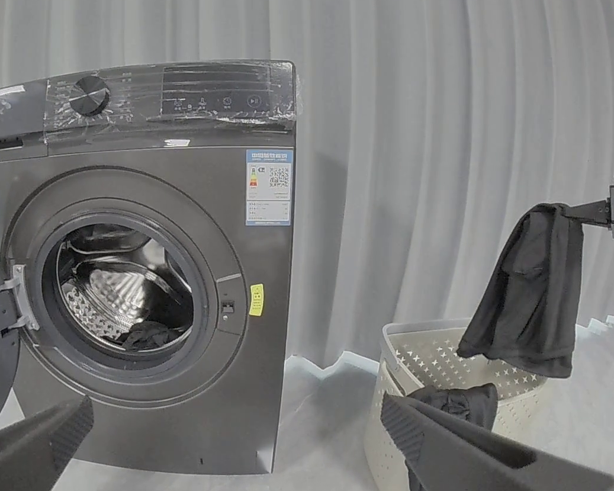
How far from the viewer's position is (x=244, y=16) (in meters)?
0.77

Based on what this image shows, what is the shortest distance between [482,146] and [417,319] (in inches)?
24.13

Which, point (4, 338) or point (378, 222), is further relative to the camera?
point (378, 222)

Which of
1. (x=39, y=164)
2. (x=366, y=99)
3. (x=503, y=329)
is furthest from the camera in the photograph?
(x=366, y=99)

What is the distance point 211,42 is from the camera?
2.416ft

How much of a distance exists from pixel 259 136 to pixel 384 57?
26.79 inches

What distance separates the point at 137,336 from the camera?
0.57m

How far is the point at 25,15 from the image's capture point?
543 mm

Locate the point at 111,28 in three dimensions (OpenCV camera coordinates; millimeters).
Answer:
(-557, -677, 686)

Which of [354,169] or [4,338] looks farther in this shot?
[354,169]

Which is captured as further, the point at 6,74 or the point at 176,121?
the point at 6,74

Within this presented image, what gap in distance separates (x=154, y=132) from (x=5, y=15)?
85.2 centimetres

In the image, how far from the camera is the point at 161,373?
493 millimetres

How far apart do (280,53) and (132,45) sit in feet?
1.39

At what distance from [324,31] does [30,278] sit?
960 millimetres

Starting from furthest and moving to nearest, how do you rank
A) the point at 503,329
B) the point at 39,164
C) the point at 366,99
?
the point at 366,99 → the point at 503,329 → the point at 39,164

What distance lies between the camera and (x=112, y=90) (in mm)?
350

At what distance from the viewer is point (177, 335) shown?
63.1 cm

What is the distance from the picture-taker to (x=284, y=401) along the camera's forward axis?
2.962 ft

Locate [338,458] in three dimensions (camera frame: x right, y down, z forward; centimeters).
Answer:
(10.5, 54.4, 71.0)

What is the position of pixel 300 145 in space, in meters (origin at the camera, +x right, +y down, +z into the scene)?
(-0.013, -0.307, 0.928)

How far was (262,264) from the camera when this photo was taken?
47.1cm

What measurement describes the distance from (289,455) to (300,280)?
0.52 meters
